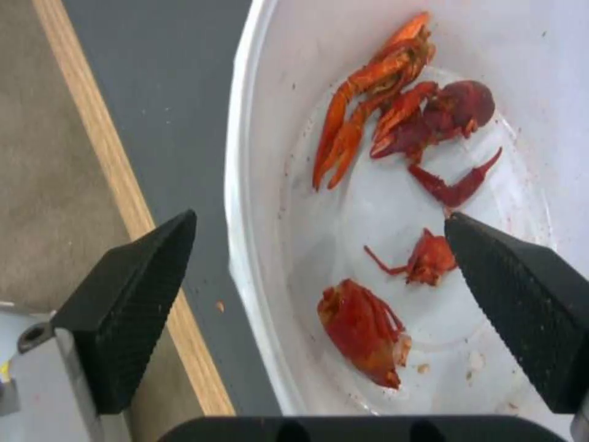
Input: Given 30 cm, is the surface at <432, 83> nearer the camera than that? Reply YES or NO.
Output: YES
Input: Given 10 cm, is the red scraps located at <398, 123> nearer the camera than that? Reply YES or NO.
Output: NO
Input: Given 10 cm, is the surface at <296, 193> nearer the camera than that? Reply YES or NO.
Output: NO
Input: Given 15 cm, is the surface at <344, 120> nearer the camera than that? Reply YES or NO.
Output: NO
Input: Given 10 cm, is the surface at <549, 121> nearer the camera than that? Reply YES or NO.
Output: NO
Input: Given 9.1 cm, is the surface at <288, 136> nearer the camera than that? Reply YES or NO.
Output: NO
